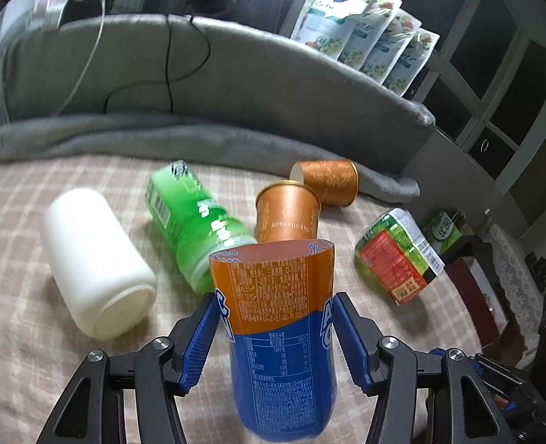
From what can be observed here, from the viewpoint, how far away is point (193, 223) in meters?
0.171

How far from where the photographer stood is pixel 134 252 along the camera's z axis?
137 mm

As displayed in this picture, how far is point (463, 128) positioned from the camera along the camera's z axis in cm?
128.0

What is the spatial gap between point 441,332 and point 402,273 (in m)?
0.143

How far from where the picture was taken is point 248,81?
286 mm

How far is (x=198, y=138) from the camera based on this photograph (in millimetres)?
293

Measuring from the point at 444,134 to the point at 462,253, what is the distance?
1169 millimetres

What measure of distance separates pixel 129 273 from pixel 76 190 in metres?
0.084

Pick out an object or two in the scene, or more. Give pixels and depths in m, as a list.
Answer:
- white cup (96, 264): 0.107 m
- red-and-green labelled cup (396, 257): 0.229 m
- green cup (196, 227): 0.169 m

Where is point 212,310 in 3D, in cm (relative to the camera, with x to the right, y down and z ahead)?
(-2.9, 4.2, 10.6)

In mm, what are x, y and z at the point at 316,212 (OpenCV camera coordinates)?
(43, -9, 232)

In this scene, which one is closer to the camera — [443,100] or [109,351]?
[109,351]

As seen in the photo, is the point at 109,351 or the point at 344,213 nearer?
the point at 109,351

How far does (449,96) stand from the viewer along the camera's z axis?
42.37 inches

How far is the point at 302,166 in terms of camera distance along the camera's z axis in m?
0.301

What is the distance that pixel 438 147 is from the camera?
1.428 feet

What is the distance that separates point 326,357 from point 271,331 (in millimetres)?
33
